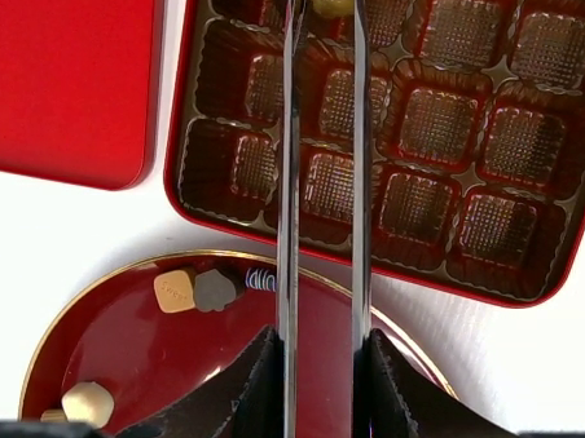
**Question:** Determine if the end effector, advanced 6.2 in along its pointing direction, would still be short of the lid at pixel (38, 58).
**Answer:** Yes

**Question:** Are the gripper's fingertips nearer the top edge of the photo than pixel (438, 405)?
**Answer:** Yes

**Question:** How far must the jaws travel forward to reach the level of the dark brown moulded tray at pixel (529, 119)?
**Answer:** 5 in

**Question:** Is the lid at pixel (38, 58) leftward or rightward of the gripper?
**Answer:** Left

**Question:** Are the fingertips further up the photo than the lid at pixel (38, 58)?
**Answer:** No

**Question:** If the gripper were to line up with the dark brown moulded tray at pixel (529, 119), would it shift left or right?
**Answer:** Right

